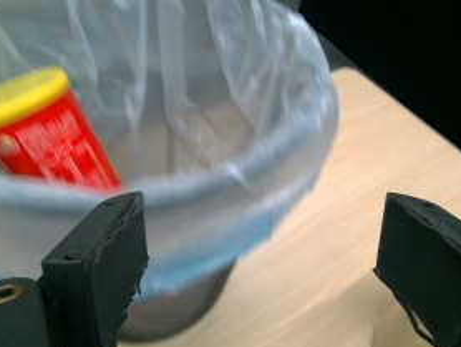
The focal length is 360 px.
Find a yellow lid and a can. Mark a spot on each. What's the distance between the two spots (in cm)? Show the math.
Yellow lid: at (25, 93), depth: about 20.8 cm
Can: at (25, 120), depth: about 20.7 cm
Gap in the image plane: about 1.6 cm
Depth gap = 20.8 - 20.7 = 0.1 cm
Total distance = sqrt(gap in the image plane^2 + depth gap^2) = sqrt(1.6^2 + 0.1^2) = 1.6 cm
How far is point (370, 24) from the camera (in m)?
1.181
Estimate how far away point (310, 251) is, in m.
0.451
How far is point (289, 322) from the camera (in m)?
0.393
